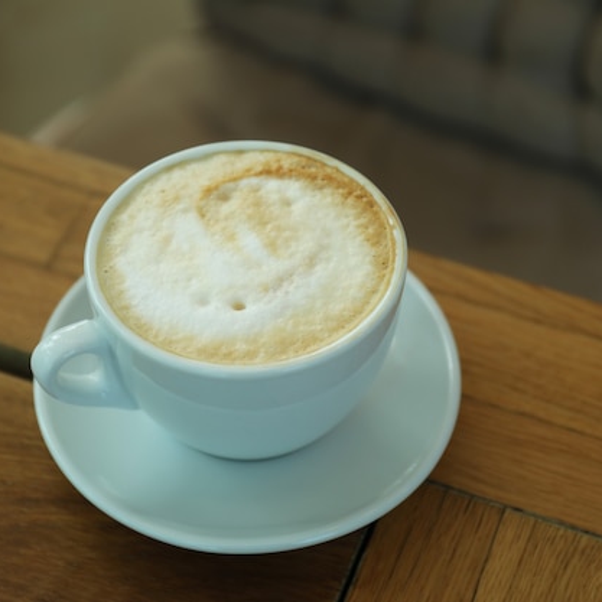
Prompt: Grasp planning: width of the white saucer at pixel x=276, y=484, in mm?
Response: ~129 mm

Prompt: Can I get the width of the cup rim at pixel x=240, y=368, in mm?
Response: ~101 mm

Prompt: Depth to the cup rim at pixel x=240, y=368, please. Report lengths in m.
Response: ~0.438 m

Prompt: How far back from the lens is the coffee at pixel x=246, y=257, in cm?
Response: ~47.2 cm

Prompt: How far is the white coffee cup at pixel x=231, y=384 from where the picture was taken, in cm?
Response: ~44.0 cm

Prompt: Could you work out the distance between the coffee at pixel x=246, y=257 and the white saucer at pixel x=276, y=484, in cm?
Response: ~7.6 cm

